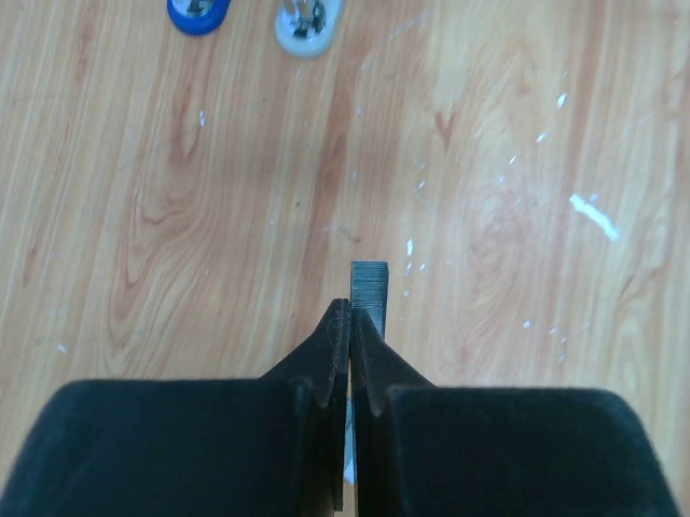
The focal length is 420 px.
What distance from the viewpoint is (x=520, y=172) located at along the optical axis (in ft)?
0.804

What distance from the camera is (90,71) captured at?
0.891 feet

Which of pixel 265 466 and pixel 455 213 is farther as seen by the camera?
pixel 455 213

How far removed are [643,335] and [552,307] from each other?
5.1 cm

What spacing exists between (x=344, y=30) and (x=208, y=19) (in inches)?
3.38

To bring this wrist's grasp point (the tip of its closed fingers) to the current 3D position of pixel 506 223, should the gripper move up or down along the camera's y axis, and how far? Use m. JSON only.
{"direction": "up", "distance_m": 0.041}

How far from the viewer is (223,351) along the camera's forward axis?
9.76 inches

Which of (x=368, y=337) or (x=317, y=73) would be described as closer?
(x=368, y=337)

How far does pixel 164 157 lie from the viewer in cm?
26.2

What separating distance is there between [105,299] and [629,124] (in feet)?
1.083

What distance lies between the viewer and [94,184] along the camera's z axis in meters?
0.264

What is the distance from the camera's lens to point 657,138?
0.790 feet

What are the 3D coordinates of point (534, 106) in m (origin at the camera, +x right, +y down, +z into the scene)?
(0.108, -0.093, 0.248)

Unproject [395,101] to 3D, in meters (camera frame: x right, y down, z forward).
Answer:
(0.026, -0.097, 0.255)

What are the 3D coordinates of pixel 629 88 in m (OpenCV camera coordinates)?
(0.163, -0.102, 0.245)

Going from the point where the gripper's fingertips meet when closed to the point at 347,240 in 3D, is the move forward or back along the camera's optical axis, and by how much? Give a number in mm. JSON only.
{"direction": "forward", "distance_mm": 99}

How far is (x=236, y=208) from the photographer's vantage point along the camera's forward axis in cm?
25.6

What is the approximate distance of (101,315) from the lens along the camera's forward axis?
0.839 feet

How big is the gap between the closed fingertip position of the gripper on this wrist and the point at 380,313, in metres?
0.011

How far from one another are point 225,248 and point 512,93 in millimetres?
195

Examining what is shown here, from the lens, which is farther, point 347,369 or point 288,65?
point 288,65

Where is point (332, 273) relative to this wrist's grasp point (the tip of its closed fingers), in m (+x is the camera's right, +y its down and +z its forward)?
(-0.010, -0.012, 0.098)

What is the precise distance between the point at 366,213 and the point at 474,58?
0.116 meters

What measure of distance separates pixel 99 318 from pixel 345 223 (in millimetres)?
161

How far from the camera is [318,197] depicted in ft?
0.828

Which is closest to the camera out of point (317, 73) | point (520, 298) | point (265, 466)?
point (265, 466)

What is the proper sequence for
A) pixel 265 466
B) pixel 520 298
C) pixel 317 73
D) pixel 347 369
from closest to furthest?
1. pixel 265 466
2. pixel 347 369
3. pixel 520 298
4. pixel 317 73
